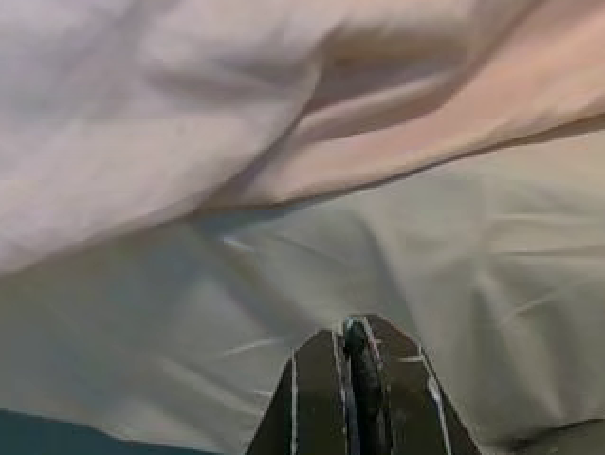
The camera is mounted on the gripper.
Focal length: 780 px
[request] Can you tell how far the pillow at (247, 27) is from the camera in m? A rough figure will do. Return JSON.
[reply] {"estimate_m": 0.28}
[request] Less than 0.8 m from the camera: is that where pixel (181, 291) is? Return JSON.
[reply] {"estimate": true}
[request] Is it the case that pixel (164, 378) lies farther from the camera than pixel (596, 54)? Return JSON.
[reply] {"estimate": true}
[request] Which would the camera see as farther away: pixel (355, 72) or pixel (454, 435)? Return JSON.
[reply] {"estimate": "pixel (355, 72)"}
[request] Tell me the distance between the camera and pixel (439, 182). Report lengths in m. A rough figure will do. Return JSON.
[reply] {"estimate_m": 0.35}
